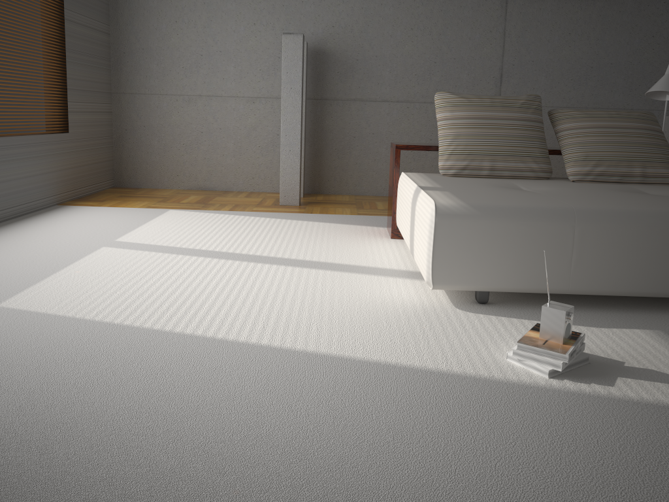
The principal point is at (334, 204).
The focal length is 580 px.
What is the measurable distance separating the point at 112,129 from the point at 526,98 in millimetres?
4672

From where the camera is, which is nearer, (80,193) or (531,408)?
(531,408)

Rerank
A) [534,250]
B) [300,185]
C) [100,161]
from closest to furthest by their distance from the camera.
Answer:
[534,250] < [300,185] < [100,161]

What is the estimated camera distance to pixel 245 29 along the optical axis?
6.50m

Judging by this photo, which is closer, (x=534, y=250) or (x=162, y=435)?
(x=162, y=435)

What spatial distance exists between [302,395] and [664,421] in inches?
45.1

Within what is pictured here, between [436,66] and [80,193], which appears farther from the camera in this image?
[436,66]

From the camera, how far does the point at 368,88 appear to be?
6.58 meters

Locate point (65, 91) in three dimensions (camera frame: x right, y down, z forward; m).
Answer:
(-2.79, -1.17, 5.98)

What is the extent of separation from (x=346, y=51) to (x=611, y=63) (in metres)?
2.98

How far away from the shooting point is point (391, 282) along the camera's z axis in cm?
325

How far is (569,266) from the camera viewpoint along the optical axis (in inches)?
109

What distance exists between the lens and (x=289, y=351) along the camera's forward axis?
2.25m

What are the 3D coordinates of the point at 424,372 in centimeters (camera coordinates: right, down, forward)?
(33, 61, 211)

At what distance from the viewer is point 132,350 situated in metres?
2.22

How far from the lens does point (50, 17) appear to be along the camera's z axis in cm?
535

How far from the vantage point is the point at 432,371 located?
2115 mm

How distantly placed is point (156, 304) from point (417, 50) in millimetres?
4723

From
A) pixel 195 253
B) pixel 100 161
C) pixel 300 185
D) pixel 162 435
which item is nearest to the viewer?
pixel 162 435

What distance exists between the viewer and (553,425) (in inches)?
69.6

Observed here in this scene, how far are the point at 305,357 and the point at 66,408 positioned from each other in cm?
83

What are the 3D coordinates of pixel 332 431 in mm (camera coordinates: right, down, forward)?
(-7, 664, 1696)

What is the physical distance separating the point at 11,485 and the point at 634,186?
3720 millimetres
